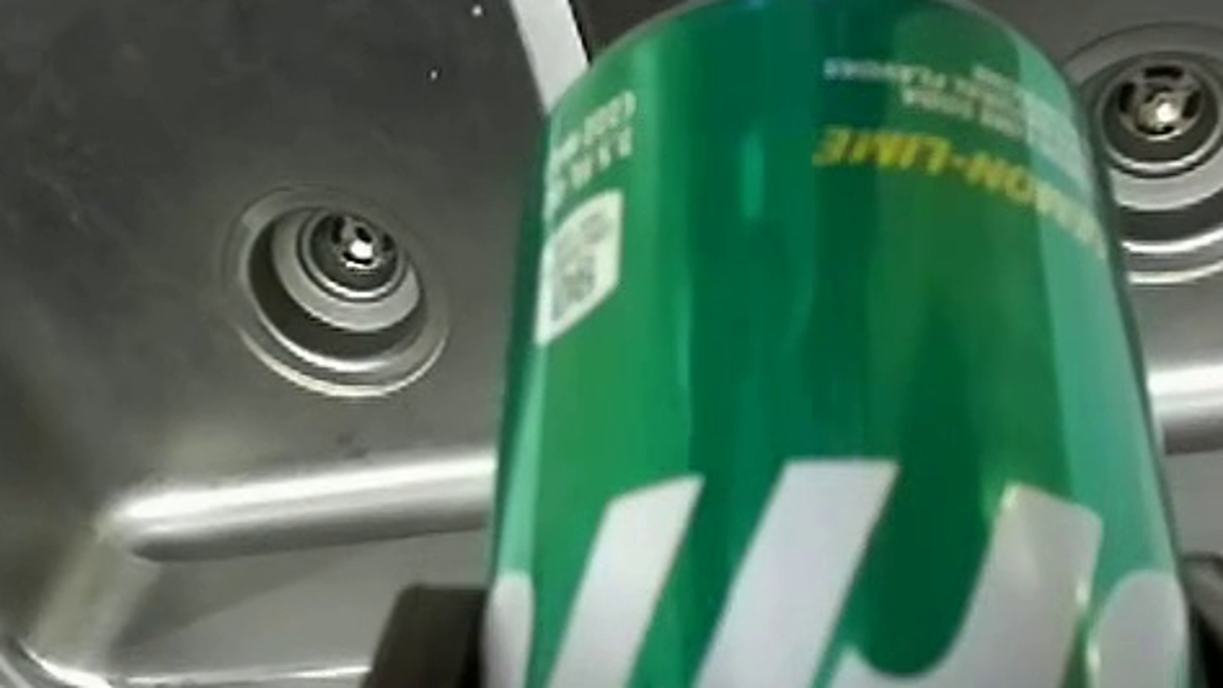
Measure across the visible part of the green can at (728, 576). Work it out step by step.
True size ≈ 5.0 cm
Endpoints: (490, 620), (1161, 498)
Size in the image = sqrt((1161 - 490)^2 + (620 - 498)^2) = 682 px
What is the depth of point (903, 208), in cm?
14.4
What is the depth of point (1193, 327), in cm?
78.7
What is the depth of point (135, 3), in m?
0.83
